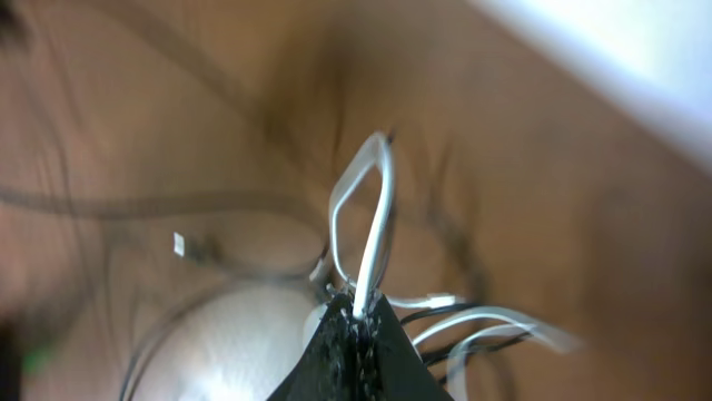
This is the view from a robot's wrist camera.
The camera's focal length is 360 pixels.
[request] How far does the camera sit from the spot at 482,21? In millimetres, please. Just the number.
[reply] 447
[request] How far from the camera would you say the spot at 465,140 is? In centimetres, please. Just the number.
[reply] 39.7
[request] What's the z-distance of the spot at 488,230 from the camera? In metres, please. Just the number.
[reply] 0.360
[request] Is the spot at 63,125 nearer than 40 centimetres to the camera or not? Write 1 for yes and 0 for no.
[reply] 0
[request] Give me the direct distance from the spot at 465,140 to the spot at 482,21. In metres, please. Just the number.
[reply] 0.169
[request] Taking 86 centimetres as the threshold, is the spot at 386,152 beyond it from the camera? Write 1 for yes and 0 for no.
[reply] 0
